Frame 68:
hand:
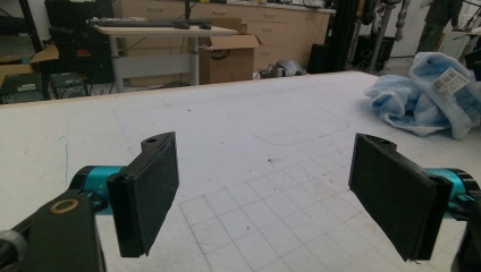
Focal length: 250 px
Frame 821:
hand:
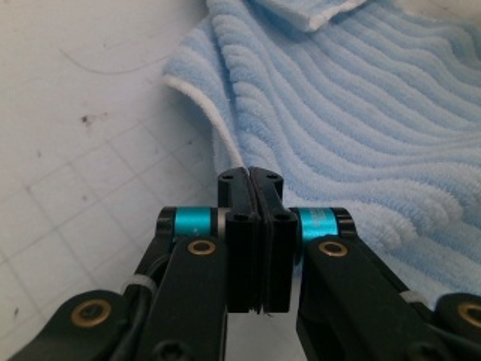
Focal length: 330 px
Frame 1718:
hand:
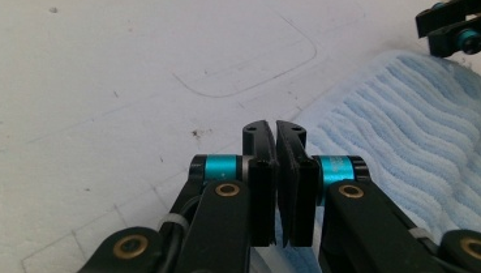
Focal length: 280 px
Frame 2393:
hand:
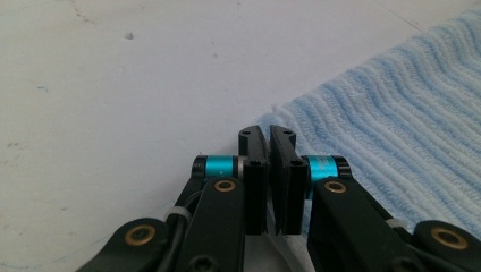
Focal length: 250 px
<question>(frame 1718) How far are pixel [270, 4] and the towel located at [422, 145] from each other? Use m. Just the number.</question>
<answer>0.20</answer>
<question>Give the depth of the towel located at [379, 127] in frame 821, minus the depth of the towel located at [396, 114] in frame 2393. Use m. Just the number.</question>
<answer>0.06</answer>
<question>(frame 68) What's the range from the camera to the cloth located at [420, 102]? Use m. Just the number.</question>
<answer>0.33</answer>
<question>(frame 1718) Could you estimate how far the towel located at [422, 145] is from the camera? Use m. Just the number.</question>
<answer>0.20</answer>
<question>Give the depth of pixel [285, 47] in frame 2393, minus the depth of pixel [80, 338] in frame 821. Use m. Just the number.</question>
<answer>0.12</answer>
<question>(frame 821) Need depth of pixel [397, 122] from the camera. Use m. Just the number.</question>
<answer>0.19</answer>
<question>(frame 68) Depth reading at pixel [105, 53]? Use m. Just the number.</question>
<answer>2.12</answer>
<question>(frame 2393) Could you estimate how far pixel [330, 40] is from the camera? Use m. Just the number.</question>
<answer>0.17</answer>
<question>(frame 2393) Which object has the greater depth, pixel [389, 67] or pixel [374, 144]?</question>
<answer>pixel [389, 67]</answer>
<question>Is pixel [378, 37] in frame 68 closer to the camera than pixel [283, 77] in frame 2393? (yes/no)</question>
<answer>No.</answer>
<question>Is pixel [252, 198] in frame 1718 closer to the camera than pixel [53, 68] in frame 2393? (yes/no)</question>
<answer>Yes.</answer>
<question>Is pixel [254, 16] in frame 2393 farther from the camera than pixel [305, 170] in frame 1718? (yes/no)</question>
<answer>Yes.</answer>
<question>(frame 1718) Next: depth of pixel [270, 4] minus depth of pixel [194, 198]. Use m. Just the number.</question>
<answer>0.22</answer>
